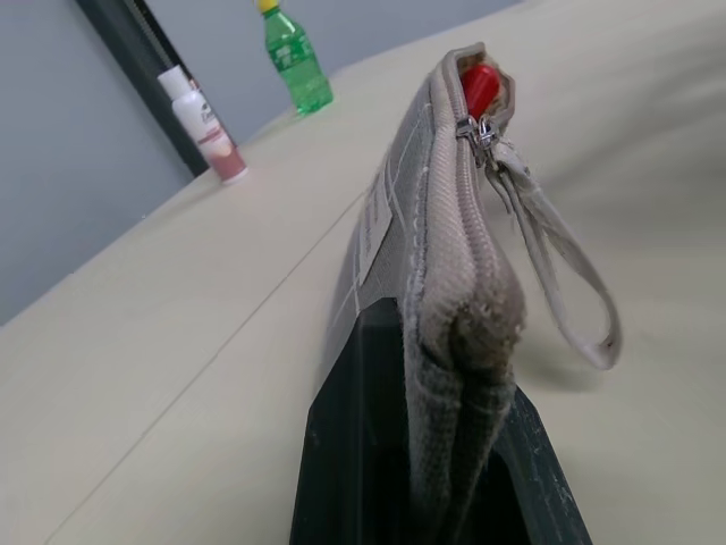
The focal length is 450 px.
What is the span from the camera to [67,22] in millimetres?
754

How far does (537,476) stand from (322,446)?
3.0 centimetres

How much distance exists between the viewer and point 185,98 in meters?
0.519

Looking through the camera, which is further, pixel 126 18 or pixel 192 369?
pixel 126 18

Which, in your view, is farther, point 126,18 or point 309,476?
point 126,18

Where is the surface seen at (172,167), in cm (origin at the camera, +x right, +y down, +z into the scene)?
(-36.7, -20.7, 86.1)

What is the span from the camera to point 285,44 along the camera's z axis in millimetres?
646

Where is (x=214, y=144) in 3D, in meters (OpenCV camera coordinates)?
(-0.187, -0.164, 0.565)

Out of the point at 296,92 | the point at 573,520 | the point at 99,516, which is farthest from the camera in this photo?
the point at 296,92

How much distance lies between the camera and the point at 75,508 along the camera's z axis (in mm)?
229

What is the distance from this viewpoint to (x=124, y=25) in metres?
0.750

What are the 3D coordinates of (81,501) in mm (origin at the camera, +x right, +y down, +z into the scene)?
(-148, 120, 231)

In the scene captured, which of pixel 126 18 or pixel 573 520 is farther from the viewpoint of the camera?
pixel 126 18

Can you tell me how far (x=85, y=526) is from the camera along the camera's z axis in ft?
0.703

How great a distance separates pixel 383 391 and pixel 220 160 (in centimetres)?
57.5

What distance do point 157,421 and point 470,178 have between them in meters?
0.244

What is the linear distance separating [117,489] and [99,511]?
1.1cm

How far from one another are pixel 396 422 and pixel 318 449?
0.039 feet

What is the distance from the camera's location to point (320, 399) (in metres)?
0.070

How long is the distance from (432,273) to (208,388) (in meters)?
0.229

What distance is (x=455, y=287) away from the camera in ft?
0.195

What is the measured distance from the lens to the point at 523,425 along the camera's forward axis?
66 millimetres

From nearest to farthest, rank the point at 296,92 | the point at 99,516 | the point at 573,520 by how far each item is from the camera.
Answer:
1. the point at 573,520
2. the point at 99,516
3. the point at 296,92
